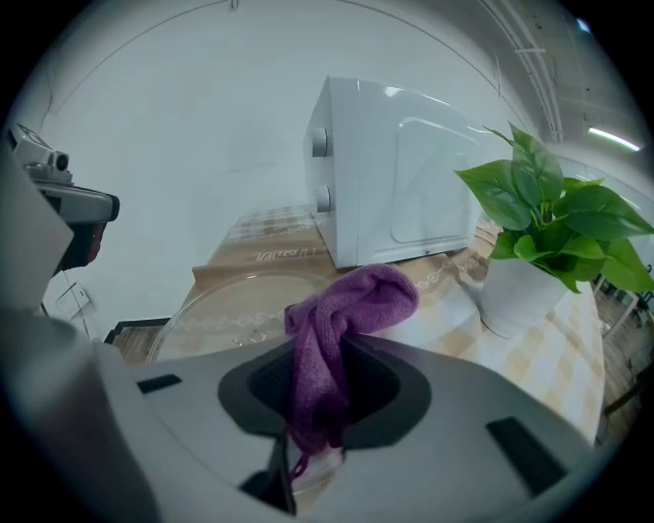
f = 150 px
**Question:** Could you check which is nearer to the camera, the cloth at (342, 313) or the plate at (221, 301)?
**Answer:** The cloth

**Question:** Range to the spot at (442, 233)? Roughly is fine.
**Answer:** 9 inches

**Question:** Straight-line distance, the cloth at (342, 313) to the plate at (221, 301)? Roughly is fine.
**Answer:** 7 inches

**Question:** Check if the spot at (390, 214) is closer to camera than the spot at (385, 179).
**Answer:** No

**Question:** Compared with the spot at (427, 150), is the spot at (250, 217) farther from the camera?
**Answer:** Yes

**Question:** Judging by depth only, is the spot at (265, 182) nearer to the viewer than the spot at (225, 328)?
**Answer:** No

